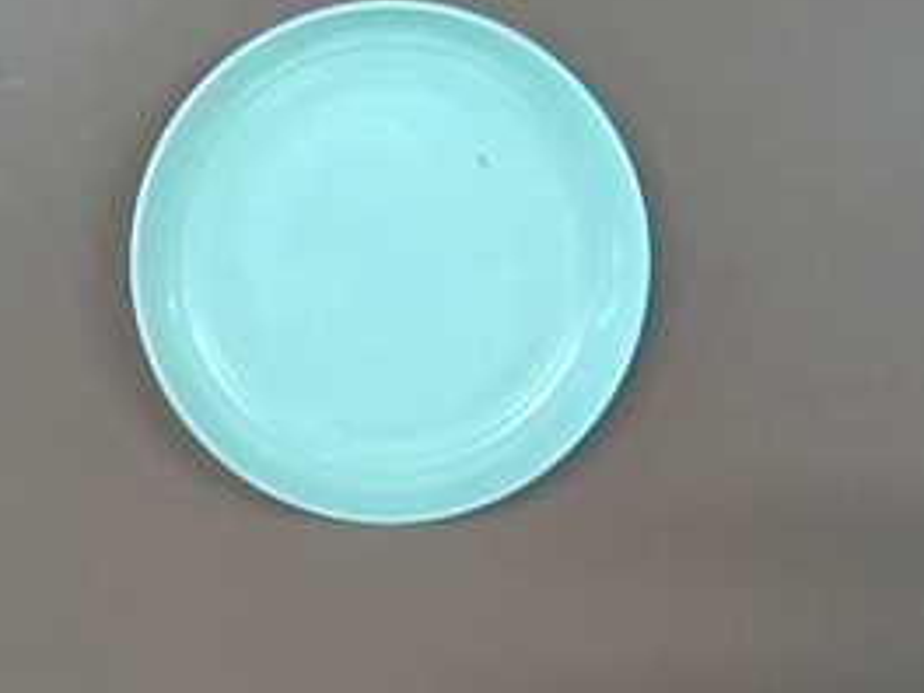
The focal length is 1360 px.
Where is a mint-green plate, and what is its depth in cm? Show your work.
Position in the image: (386, 257)
Edge pixels: (273, 28), (506, 495)
Size in the image = √((506 - 273)² + (495 - 28)²) = 522 px
Physical size ≈ 19.9 cm
Distance from the camera = focal length · physical size / size in the image = 1360 · 19.9 / 522 = 51.8 cm
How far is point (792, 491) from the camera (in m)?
0.562
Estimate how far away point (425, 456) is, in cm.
55.3
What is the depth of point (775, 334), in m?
0.548
